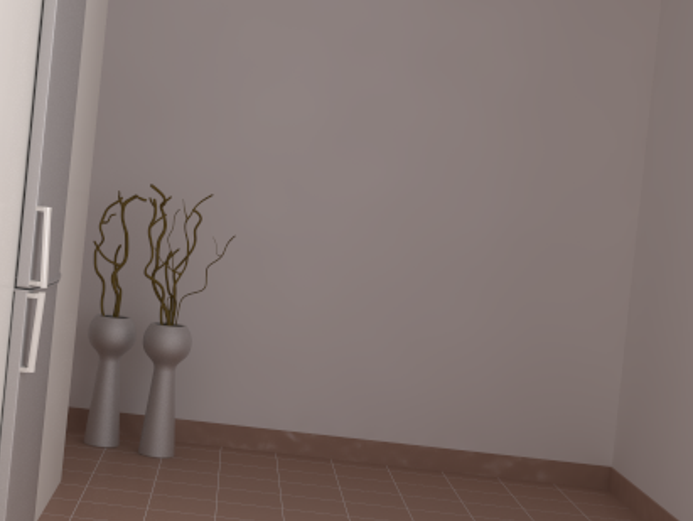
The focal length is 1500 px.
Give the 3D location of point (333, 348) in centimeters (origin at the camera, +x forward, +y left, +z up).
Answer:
(654, 6, -38)

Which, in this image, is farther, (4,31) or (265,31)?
(265,31)

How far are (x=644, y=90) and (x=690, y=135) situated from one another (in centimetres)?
66

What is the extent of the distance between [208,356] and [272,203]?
2.37ft

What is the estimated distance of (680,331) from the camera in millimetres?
5861

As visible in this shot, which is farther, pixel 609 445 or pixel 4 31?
pixel 609 445

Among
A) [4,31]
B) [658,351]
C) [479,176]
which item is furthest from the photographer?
[479,176]

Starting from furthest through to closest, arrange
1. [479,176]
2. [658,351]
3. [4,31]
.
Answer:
[479,176]
[658,351]
[4,31]

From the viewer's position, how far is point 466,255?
6.56 meters

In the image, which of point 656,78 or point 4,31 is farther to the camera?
point 656,78

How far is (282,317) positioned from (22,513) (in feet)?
8.79

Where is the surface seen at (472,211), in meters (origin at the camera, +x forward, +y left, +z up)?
(6.55, -0.53, 0.21)

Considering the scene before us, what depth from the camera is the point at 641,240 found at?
651 cm

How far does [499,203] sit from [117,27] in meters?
1.81

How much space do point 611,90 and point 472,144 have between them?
625 millimetres

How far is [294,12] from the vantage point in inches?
254

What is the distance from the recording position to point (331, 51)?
647 centimetres

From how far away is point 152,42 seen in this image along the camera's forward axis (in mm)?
6412

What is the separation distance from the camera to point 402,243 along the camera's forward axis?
21.5 feet

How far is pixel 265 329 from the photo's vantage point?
21.4 feet

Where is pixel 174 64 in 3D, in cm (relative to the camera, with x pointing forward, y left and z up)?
(642, 74, 85)

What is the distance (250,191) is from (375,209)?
0.54 meters

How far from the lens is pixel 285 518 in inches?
209
